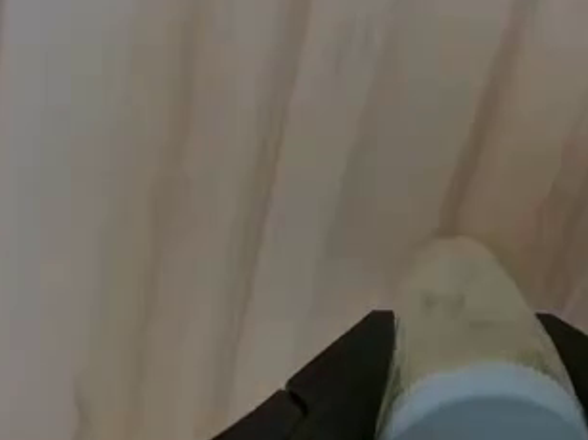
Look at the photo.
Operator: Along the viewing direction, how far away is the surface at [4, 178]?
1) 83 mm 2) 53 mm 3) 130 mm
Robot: 3
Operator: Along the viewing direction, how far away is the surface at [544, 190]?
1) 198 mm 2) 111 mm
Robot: 2
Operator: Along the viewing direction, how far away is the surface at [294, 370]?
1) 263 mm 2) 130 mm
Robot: 2
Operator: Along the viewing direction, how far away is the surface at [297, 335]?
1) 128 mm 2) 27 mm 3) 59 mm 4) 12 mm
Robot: 1
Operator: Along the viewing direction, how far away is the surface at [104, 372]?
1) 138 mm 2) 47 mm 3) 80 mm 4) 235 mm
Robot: 1
